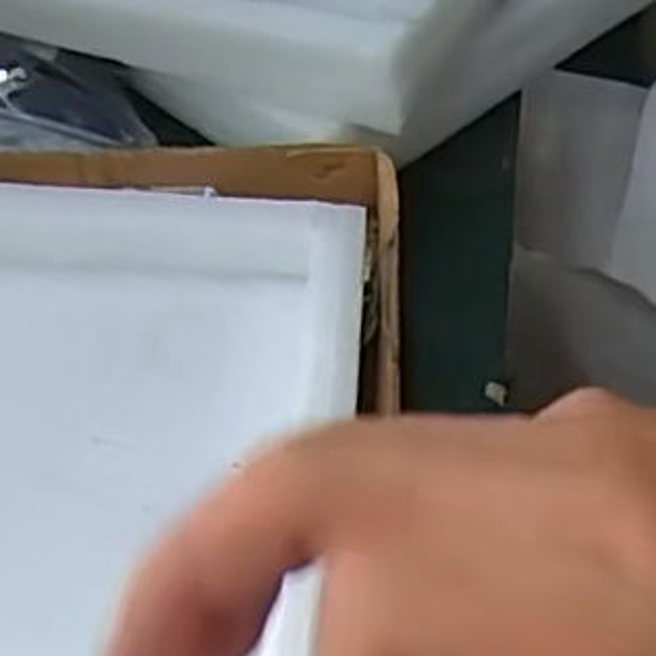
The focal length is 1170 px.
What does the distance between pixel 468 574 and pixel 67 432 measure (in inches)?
9.68

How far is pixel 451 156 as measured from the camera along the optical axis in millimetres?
562

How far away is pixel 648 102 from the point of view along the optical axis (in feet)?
3.67

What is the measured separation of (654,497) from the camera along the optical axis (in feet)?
0.62

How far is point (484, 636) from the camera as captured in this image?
0.597 feet

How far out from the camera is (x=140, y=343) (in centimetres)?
42.4

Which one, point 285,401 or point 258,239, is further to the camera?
point 258,239

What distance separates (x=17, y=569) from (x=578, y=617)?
23.8cm

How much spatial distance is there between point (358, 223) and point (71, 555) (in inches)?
6.19

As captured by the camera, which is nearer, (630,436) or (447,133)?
(630,436)

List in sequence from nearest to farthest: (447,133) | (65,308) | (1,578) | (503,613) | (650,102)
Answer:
(503,613) < (1,578) < (65,308) < (447,133) < (650,102)

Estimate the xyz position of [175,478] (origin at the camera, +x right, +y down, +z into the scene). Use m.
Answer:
(-0.049, 0.048, 0.388)

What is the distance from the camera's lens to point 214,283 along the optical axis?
1.438 ft

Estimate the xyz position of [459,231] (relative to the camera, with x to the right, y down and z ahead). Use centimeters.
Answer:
(6.0, -4.4, 53.1)

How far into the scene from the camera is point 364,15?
48.9cm

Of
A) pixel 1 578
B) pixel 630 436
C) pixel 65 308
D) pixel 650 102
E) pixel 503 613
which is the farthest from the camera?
pixel 650 102

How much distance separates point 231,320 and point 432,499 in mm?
230

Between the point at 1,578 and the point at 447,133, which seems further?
the point at 447,133

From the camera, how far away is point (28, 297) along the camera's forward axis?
440 mm

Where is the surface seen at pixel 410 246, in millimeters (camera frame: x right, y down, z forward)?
(37, -37, 524)

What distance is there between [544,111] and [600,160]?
2.99 inches

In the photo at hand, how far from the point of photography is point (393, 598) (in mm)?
188

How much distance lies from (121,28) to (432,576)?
402 mm
